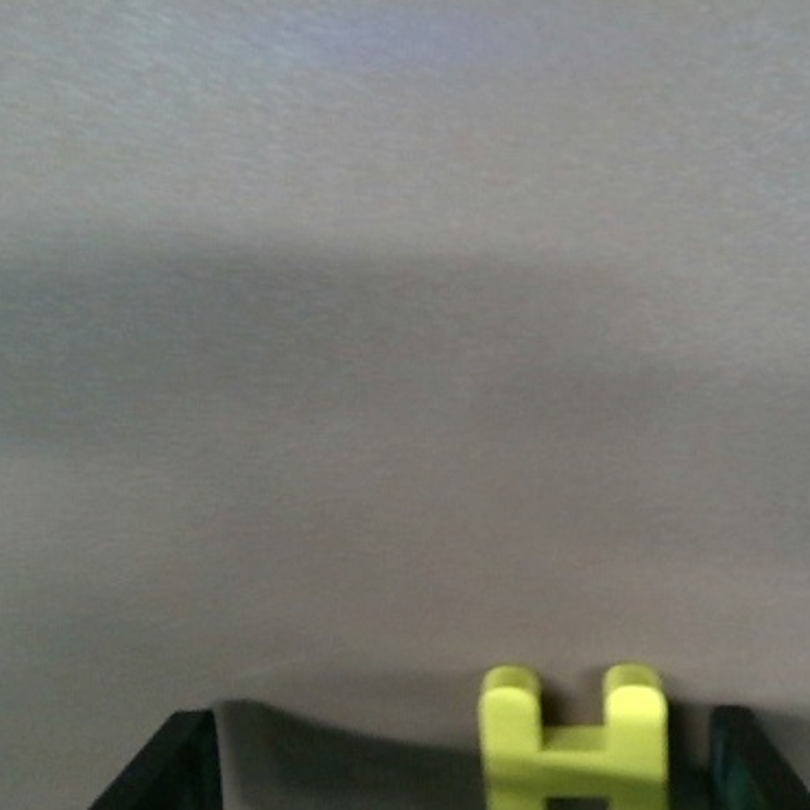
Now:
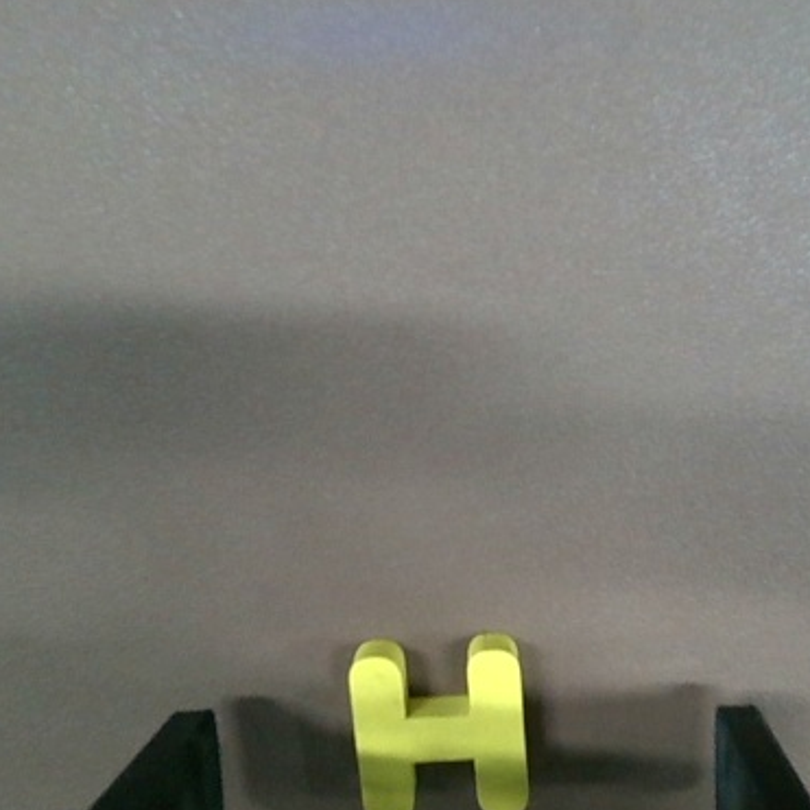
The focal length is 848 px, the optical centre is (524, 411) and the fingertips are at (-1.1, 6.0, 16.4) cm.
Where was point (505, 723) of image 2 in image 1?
[645, 760]
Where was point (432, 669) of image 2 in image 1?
[568, 698]
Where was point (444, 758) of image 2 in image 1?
[578, 793]
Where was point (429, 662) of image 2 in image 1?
[564, 691]
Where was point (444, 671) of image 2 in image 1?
[580, 700]
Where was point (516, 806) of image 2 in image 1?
out of view
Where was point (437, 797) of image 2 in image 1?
out of view
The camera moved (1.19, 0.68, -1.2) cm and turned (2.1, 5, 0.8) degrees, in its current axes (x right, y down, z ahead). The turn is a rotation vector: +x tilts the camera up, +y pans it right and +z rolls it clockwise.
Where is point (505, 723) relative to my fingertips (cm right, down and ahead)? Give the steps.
Match in image 1: (645, 760)
Lens distortion: small
With the camera's turn undone = (645, 760) rotated by (-2.1, -5, -0.8) degrees = (577, 792)
Shift in x = 577 - 505 = 72 px
Pixels from centre = 577 - 524 = 53 px
Depth = (focal length * move right - pixels from centre * move ahead) / shift = (848 * 1.19 - 53 * (-1.2)) / 72 = (1009.12 - (-63.6)) / 72 = 1072.72 / 72 = 14.9 cm
Right of the camera = (x - centre x) * depth / focal length = (505 - 524) * 14.9 / 848 = -0.3 cm
Down from the camera = (y - centre y) * depth / focal length = (723 - 411) * 14.9 / 848 = 5.5 cm
Offset = (right, down, depth) - fingertips = (-0.3, 5.5, 14.9) - (-1.1, 6.0, 16.4) = (0.8, -0.5, -1.5) cm
Would closing now pinch that exact spot? yes
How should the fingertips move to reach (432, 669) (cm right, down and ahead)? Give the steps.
Match in image 1: (568, 698)
Lens distortion: small
With the camera's turn undone = (568, 698) rotated by (-2.1, -5, -0.8) degrees = (498, 733)
Shift in x = 498 - 432 = 66 px
Pixels from centre = 498 - 524 = -26 px
Depth = (focal length * move right - pixels from centre * move ahead) / shift = (848 * 1.19 - (-26) * (-1.2)) / 66 = (1009.12 - 31.2) / 66 = 977.92 / 66 = 14.8 cm
Right of the camera = (x - centre x) * depth / focal length = (432 - 524) * 14.8 / 848 = -1.6 cm
Down from the camera = (y - centre y) * depth / focal length = (669 - 411) * 14.8 / 848 = 4.5 cm
Offset = (right, down, depth) - fingertips = (-1.6, 4.5, 14.8) - (-1.1, 6.0, 16.4) = (-0.5, -1.5, -1.6) cm
Would closing now pinch that exact spot? maybe
